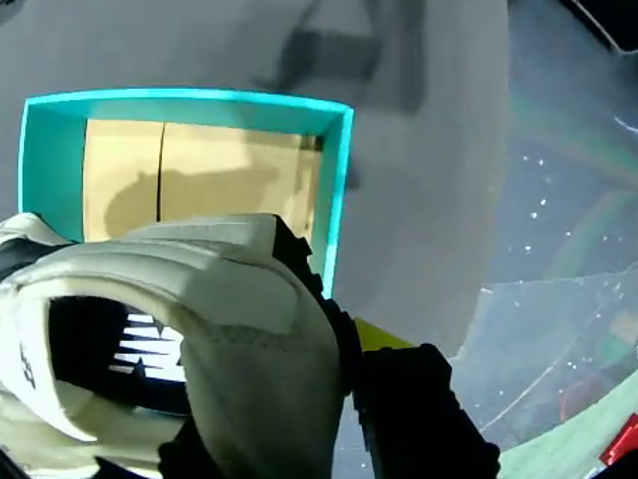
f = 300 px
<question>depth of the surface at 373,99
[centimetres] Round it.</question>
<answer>35</answer>
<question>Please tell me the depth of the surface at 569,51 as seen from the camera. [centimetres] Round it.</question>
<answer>100</answer>
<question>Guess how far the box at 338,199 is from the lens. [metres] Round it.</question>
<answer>0.24</answer>
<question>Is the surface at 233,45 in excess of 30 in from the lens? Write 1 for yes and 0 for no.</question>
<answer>0</answer>
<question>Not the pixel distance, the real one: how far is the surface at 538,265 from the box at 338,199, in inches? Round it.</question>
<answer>62</answer>
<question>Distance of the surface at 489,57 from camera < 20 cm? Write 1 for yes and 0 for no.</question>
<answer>0</answer>
